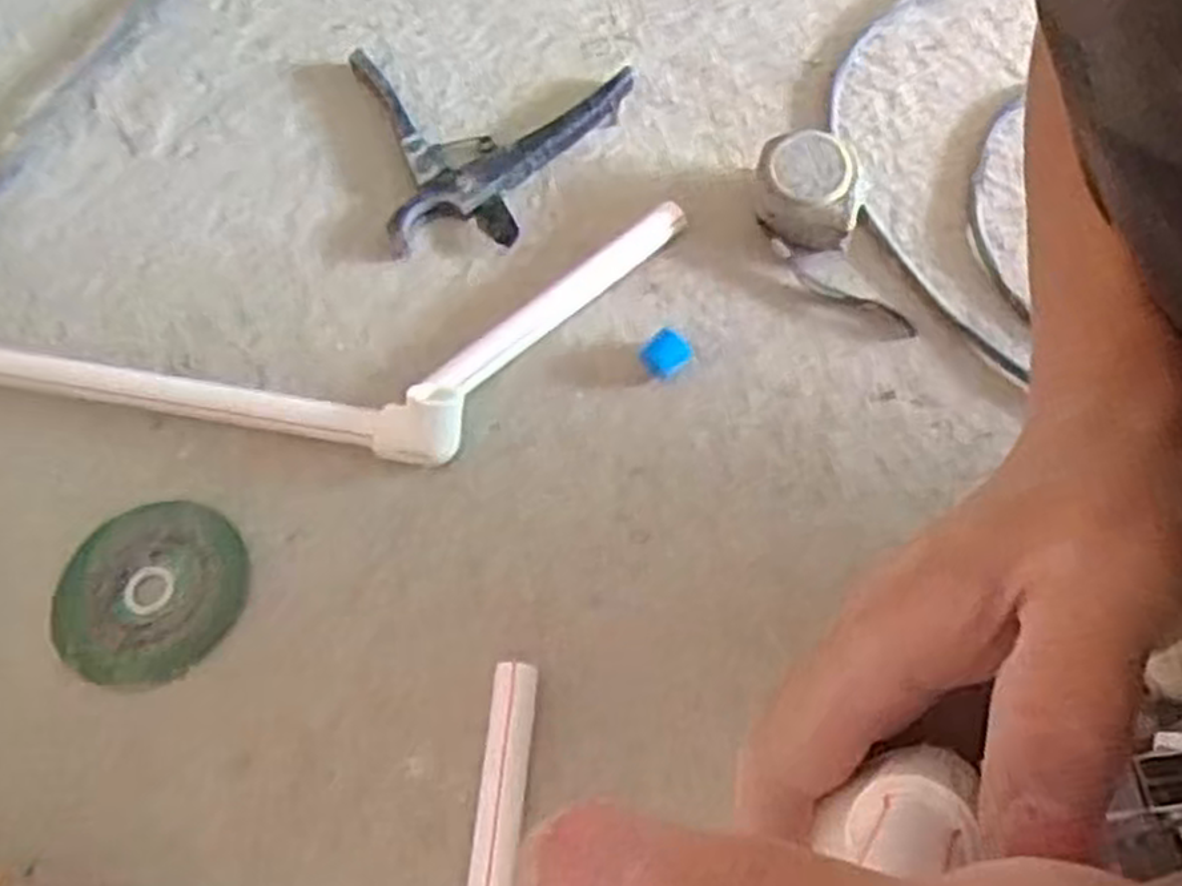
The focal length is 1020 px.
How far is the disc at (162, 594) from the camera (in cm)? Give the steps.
Opposite edges: (52, 595), (248, 594)
Real size parallel to the image plane ≈ 9.9 cm
Size in pixels = sqrt((248 - 52)^2 + (595 - 594)^2) = 196 px
Depth = focal length * real size / size in pixels = 1020 * 9.9 / 196 = 51.5 cm
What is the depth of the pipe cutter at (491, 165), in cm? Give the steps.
Opposite edges: (353, 72), (633, 72)
Real size parallel to the image plane ≈ 17.7 cm
Size in pixels = 633 - 353 = 280 px
Depth = focal length * real size / size in pixels = 1020 * 17.7 / 280 = 64.5 cm
